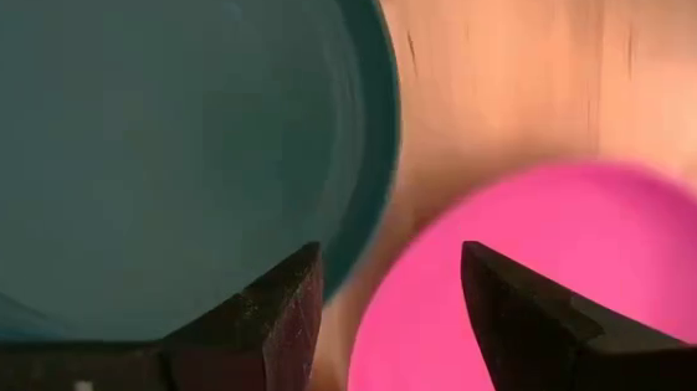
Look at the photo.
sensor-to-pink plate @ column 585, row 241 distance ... 19 cm.
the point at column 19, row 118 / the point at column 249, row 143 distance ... 9 cm.
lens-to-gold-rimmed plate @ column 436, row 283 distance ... Gold-rimmed plate not visible.
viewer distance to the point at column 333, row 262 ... 18 cm.
